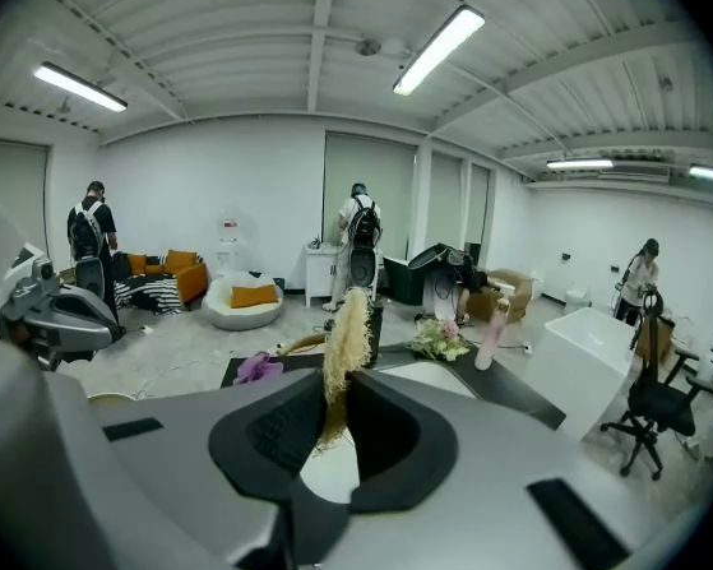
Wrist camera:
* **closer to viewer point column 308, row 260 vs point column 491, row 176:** Point column 308, row 260
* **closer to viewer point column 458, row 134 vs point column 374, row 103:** Point column 374, row 103
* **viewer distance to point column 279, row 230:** 258 cm
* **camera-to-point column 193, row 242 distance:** 228 cm
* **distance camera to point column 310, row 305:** 262 cm
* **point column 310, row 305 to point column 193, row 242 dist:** 204 cm
